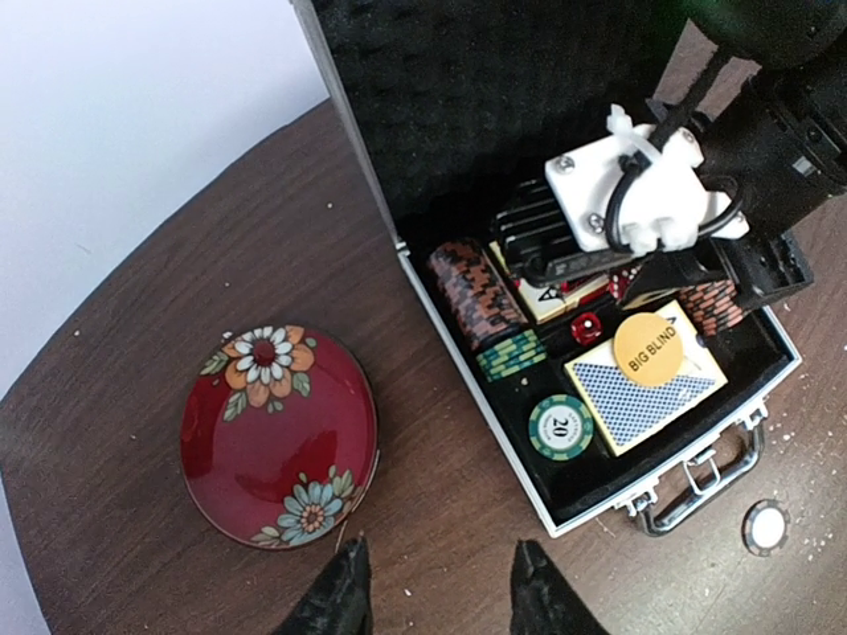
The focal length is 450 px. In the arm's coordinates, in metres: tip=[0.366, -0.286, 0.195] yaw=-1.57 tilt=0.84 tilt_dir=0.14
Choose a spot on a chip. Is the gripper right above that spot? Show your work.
Chip: at (560, 420)
Going straight down, the gripper lands at: (483, 531)
Offset right in the picture ≈ 0.049 m
Offset up in the picture ≈ 0.065 m
Picture right, in the arm's axes = (cos(yaw), sin(yaw)) = (cos(-1.57), sin(-1.57)) = (0.001, -1.000)
Picture up, in the arm's axes = (-sin(yaw), cos(yaw)) = (1.000, 0.001)
Move = offset right × picture right + offset up × picture up = 0.049 × (0.001, -1.000) + 0.065 × (1.000, 0.001) = (0.065, -0.049) m
Target = tip + move = (0.366, -0.286) + (0.065, -0.049) = (0.431, -0.335) m
Length of the move = √(0.065² + (-0.049)²) = 0.081 m
Lined up (within 0.02 m)? 0.081 ≥ 0.02, so no
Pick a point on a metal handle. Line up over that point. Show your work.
Metal handle: at (654, 523)
Going straight down, the gripper lands at: (483, 531)
Offset right in the picture ≈ 0.106 m
Offset up in the picture ≈ -0.002 m
Picture right, in the arm's axes = (cos(yaw), sin(yaw)) = (cos(-1.57), sin(-1.57)) = (0.001, -1.000)
Picture up, in the arm's axes = (-sin(yaw), cos(yaw)) = (1.000, 0.001)
Move = offset right × picture right + offset up × picture up = 0.106 × (0.001, -1.000) + (-0.002) × (1.000, 0.001) = (-0.002, -0.106) m
Target = tip + move = (0.366, -0.286) + (-0.002, -0.106) = (0.364, -0.392) m
Length of the move = √((-0.002)² + (-0.106)²) = 0.106 m
Already lined up (within 0.02 m)? 0.106 ≥ 0.02, so no
